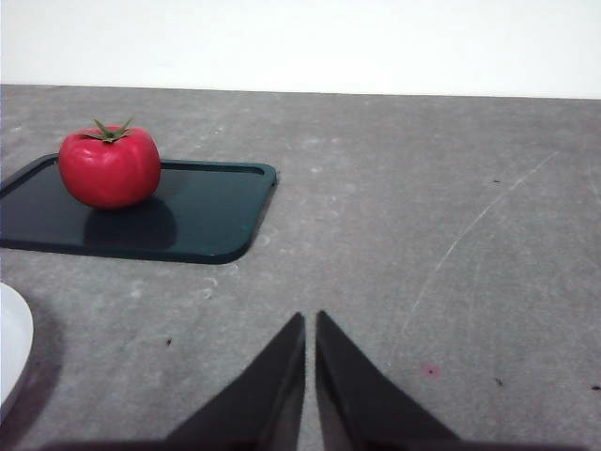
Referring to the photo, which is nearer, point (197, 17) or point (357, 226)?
point (357, 226)

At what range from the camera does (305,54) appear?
26.18 inches

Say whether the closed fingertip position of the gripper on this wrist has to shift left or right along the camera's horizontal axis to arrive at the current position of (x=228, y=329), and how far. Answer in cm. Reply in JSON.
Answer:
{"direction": "left", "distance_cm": 5.2}

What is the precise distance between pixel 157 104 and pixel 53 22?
0.754ft

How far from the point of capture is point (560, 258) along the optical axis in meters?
0.331

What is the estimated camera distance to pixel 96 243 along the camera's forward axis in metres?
0.341

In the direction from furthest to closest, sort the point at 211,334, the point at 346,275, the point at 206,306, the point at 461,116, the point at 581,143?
the point at 461,116 > the point at 581,143 > the point at 346,275 > the point at 206,306 > the point at 211,334

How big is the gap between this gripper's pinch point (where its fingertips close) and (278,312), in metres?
0.166

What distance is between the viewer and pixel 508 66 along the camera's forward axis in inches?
25.41

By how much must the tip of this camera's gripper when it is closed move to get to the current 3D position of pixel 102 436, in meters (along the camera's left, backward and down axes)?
(0.104, -0.090, 0.077)

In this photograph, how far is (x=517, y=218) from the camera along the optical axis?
380 mm

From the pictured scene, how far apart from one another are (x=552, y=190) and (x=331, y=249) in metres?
0.243

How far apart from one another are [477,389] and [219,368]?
14.6cm

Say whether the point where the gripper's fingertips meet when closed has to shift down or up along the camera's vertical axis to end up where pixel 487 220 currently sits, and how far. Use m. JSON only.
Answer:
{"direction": "up", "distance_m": 0.033}

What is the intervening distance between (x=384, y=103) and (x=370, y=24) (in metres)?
0.117

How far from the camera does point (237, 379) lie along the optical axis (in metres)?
0.084

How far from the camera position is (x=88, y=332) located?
0.271m

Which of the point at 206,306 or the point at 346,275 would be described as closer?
the point at 206,306

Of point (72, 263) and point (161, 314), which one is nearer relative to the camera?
point (161, 314)

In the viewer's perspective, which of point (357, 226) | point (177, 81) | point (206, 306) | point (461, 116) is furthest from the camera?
point (177, 81)

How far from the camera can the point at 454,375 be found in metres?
0.243

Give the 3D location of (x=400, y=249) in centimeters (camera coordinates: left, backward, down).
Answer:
(-7.5, -34.2, 2.0)

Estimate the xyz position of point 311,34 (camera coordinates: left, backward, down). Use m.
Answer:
(-0.005, -0.650, -0.291)

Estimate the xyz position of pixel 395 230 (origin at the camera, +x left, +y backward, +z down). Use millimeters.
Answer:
(-76, -366, 6)

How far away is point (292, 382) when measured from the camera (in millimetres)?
90

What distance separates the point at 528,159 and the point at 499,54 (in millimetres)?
241

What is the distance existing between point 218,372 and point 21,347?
11.8 cm
